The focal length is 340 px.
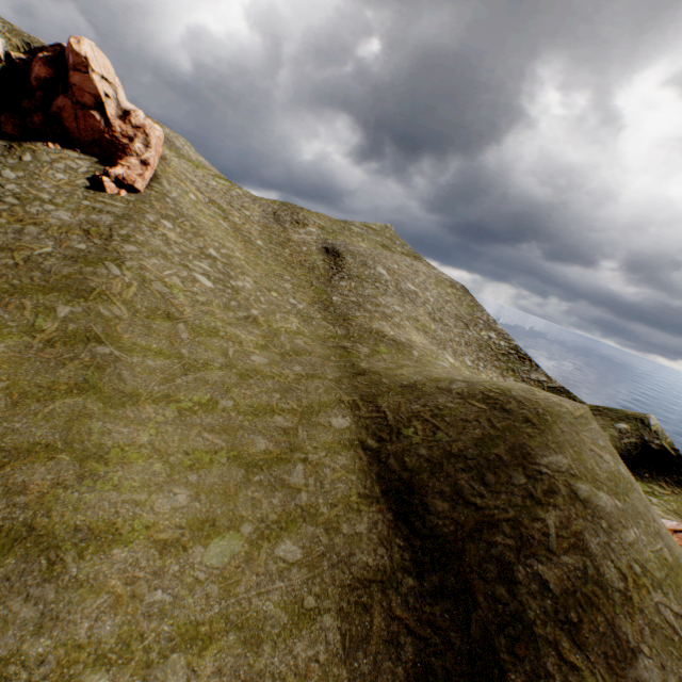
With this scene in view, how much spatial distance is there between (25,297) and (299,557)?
718 inches

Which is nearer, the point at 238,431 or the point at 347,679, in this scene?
the point at 347,679

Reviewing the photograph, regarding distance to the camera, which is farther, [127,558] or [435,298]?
[435,298]

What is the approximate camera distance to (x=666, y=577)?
1399 centimetres

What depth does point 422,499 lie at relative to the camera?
14.8 metres

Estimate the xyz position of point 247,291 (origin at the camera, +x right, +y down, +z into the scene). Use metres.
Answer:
(-7.71, -4.10, 28.20)

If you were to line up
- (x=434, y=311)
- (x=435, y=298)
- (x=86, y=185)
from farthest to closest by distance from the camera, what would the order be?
(x=435, y=298)
(x=434, y=311)
(x=86, y=185)

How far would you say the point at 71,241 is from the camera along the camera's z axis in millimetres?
21250

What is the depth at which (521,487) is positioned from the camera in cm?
1466

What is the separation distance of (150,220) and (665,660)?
36.2 metres

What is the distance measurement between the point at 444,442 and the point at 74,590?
582 inches

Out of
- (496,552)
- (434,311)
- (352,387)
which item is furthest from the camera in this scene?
(434,311)

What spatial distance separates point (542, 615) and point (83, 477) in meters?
16.8

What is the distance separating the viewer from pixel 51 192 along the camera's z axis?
79.3ft

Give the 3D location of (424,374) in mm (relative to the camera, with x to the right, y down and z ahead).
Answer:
(5596, 2246, 22812)

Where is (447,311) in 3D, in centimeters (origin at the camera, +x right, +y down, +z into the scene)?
(1428, -395, 4594)

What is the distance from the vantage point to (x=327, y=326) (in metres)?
29.9

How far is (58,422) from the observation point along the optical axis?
13453 mm

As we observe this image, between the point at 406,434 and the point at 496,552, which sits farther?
the point at 406,434

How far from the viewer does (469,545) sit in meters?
13.2

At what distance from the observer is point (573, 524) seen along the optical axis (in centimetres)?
1356

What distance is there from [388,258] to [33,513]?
1756 inches

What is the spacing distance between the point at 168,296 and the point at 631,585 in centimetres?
2657
